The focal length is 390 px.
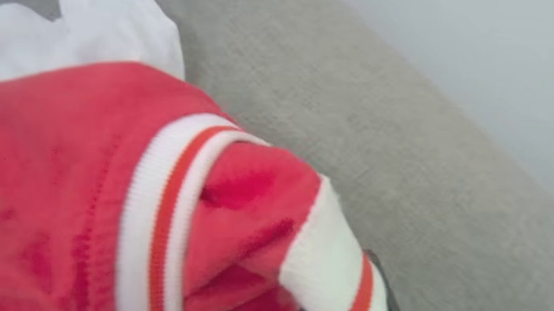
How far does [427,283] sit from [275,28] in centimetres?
19.5

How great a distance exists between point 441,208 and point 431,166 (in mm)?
29

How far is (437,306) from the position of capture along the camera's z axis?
178mm

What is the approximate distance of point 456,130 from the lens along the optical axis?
24.4 centimetres

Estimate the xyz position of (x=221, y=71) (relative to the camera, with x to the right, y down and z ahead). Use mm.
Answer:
(-32, -49, 257)

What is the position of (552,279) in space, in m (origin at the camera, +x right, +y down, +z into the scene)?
(0.155, 0.068, 0.188)

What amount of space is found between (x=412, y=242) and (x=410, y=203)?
0.024 meters

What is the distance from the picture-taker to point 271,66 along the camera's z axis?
10.37 inches

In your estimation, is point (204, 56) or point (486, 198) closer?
point (486, 198)

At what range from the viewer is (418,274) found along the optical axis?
18.7cm

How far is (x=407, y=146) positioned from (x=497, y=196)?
2.49 inches

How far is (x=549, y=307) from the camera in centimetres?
17.9

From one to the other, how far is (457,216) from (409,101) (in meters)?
0.085

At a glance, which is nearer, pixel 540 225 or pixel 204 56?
pixel 540 225

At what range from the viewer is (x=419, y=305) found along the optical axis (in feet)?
0.585

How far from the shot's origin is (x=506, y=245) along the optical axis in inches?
7.82

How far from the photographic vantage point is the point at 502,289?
0.184 m

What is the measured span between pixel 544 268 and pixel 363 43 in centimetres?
19.0

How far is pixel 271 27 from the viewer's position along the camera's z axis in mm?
284

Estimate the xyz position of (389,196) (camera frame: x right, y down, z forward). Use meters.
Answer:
(0.063, 0.022, 0.212)
